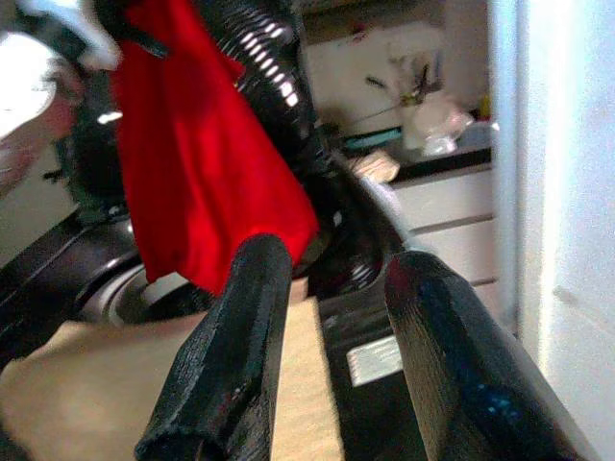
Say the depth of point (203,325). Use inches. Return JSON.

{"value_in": 2.6}

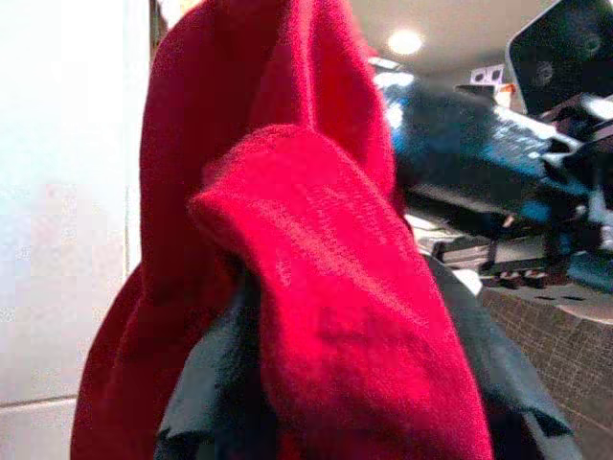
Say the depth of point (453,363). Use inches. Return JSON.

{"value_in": 2.1}

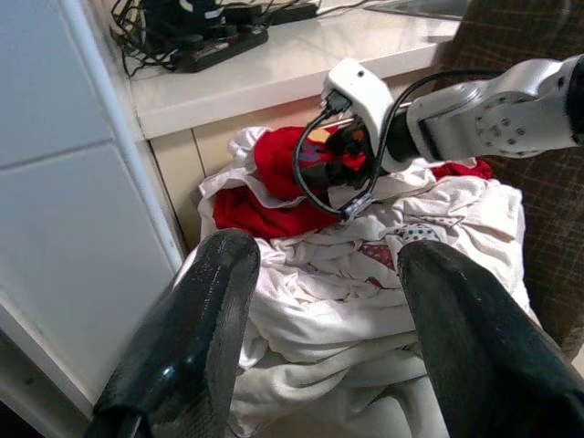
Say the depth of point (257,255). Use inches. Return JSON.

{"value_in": 4.1}

